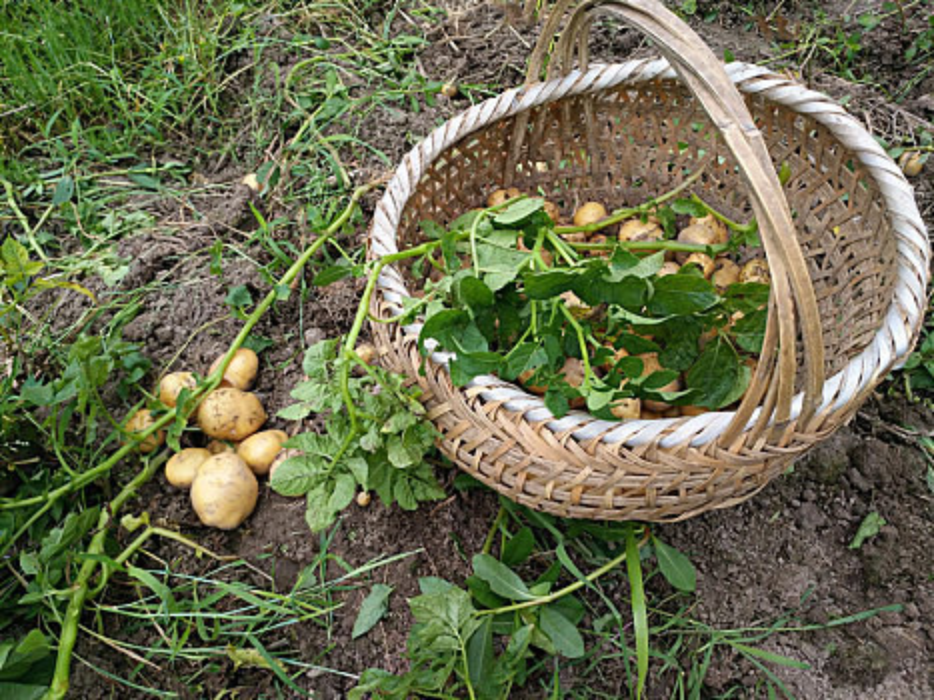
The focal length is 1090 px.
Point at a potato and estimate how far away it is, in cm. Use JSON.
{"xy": [225, 491], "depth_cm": 88.4}
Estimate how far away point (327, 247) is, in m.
1.097
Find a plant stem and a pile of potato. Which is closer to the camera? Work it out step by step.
Plant stem: pixel (569, 587), depth: about 85.3 cm
Pile of potato: pixel (671, 265), depth: about 95.5 cm
Compare the depths: 85.3 < 95.5
Closer: plant stem
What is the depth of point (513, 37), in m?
1.306
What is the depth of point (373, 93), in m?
1.252
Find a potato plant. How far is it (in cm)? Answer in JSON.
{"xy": [527, 339], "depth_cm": 82.2}
